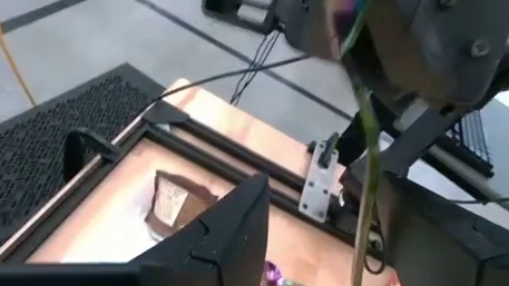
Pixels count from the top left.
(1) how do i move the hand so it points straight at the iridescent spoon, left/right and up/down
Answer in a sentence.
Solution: Pointing the fingers straight at the iridescent spoon calls for a shift of 2.7cm left and 32.4cm down.
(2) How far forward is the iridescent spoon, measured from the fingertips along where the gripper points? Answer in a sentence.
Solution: Only counting the approach direction, the iridescent spoon is forward of the fingertip plane by 30.0cm.
